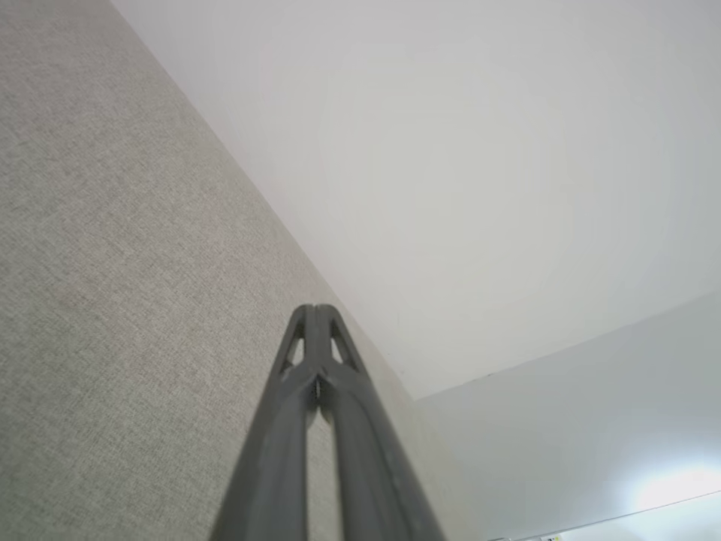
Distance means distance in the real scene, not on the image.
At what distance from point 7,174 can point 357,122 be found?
0.458m

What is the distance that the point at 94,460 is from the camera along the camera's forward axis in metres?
0.144

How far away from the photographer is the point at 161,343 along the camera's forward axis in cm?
19.5

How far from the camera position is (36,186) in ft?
0.544

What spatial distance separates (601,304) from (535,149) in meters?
0.368

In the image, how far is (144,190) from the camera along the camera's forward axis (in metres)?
0.235

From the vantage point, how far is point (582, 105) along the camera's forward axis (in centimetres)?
52.5

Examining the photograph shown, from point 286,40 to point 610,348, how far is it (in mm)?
850

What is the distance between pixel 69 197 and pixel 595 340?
2.999 feet

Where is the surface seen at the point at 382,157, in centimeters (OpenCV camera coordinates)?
(3.4, -17.7, 57.5)

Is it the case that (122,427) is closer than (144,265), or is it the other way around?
(122,427)

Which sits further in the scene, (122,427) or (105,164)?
(105,164)

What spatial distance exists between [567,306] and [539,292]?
0.228ft

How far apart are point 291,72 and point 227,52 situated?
9.0 centimetres

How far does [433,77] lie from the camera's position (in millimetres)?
510

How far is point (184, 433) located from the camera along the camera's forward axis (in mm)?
186

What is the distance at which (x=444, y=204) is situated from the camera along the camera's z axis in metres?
0.623

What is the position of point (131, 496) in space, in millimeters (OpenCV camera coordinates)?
(-101, 100, 153)

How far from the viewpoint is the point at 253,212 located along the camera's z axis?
0.371 m

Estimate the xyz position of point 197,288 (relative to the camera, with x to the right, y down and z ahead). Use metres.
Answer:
(-0.109, 0.012, 0.238)

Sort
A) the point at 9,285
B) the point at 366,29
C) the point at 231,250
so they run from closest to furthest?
the point at 9,285 → the point at 231,250 → the point at 366,29

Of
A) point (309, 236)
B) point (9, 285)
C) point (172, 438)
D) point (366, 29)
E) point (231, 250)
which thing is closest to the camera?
point (9, 285)

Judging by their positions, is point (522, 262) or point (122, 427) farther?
point (522, 262)
